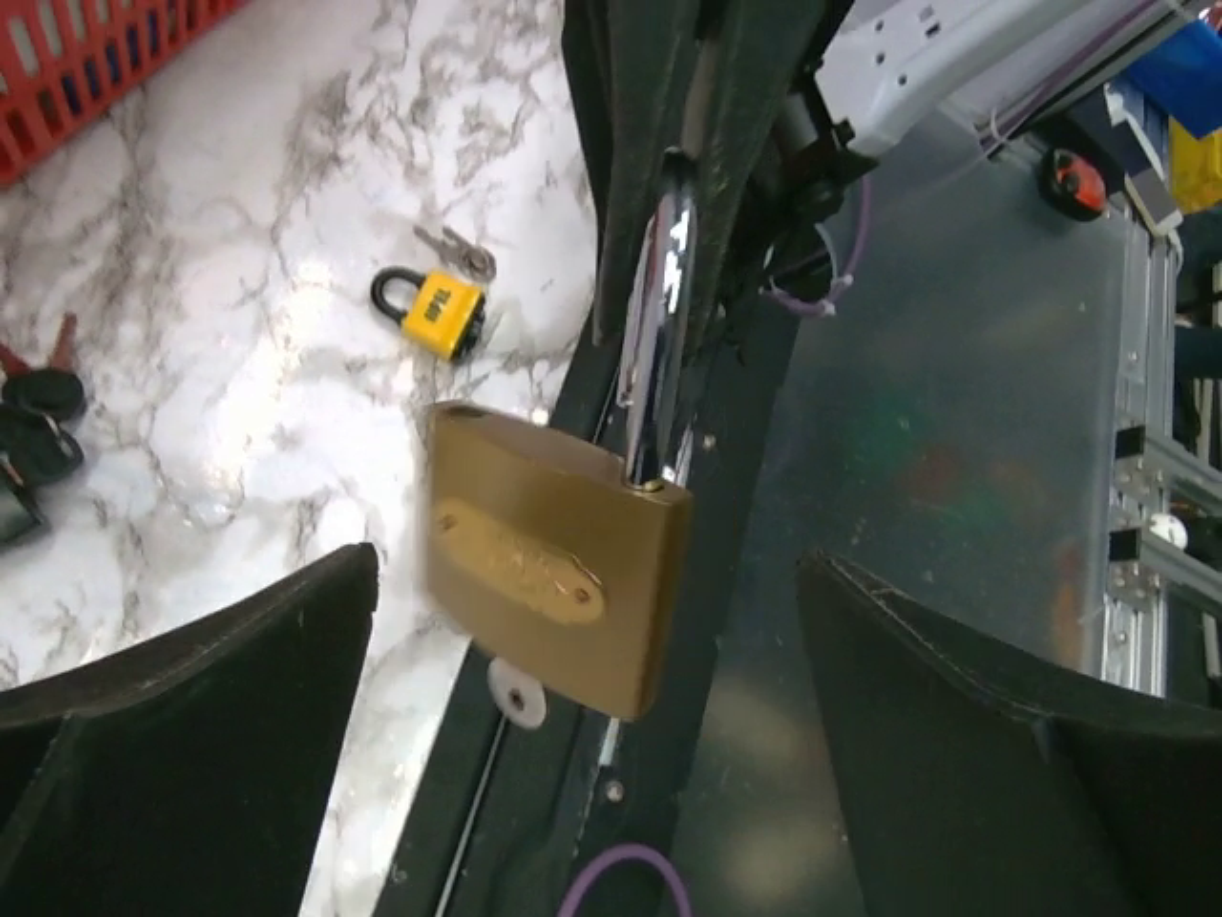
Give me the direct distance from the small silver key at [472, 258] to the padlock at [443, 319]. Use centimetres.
6.5 cm
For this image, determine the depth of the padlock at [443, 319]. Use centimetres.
44.7 cm
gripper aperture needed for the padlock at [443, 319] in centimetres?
4.4 cm
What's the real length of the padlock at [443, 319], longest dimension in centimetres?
7.0 cm
